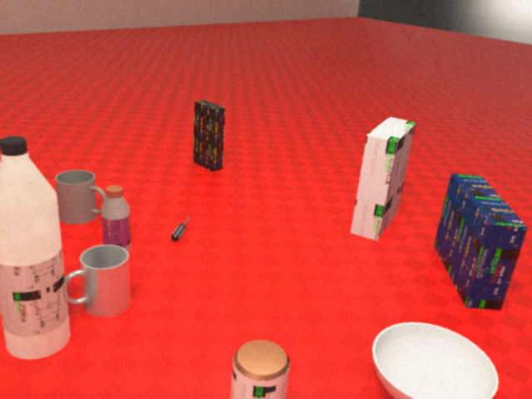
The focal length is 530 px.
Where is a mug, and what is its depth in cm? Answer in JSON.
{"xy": [77, 197], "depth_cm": 107.6}
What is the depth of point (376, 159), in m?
1.076
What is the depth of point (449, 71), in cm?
312.2
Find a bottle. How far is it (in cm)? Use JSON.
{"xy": [30, 258], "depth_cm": 67.8}
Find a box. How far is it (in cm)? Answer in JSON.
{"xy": [478, 241], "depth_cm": 91.1}
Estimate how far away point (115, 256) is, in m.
0.873
